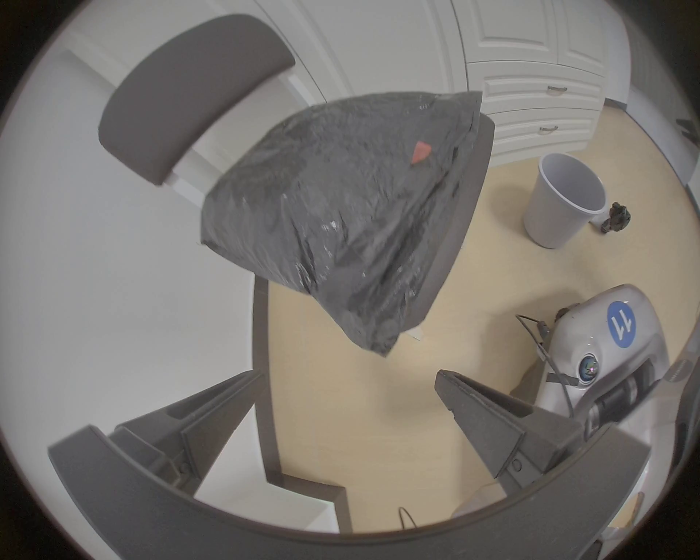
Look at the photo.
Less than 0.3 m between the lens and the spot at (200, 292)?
no

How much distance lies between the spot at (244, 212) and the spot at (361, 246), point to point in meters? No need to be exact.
0.16

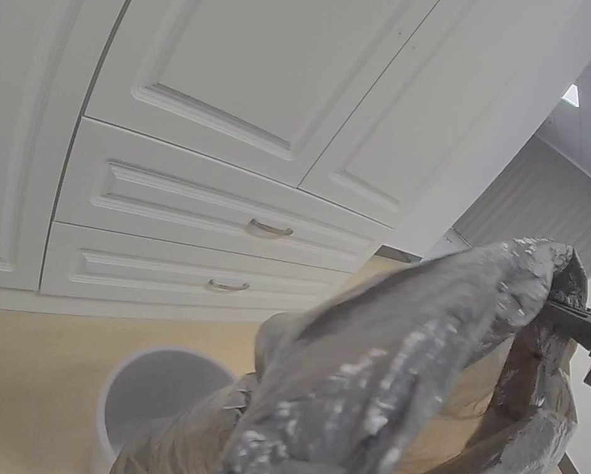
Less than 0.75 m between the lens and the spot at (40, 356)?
yes

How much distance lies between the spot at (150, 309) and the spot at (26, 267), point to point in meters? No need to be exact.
0.29

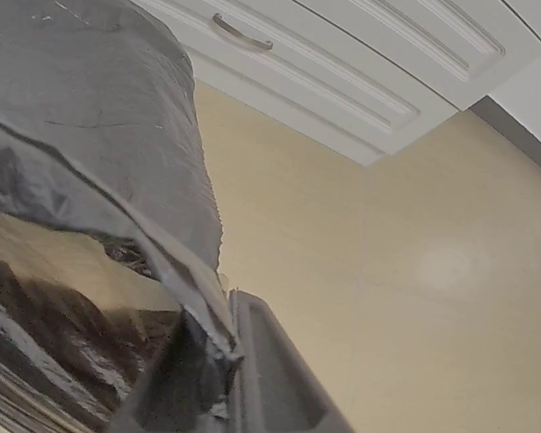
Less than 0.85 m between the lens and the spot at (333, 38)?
yes

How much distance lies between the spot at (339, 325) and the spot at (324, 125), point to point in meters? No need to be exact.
0.38

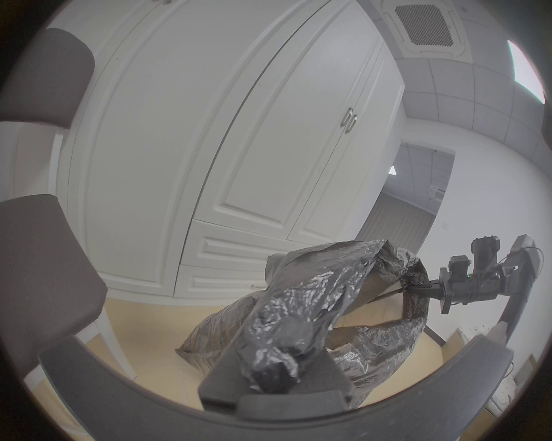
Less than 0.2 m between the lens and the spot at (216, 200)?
no

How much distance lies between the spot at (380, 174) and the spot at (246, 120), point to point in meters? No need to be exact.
2.45

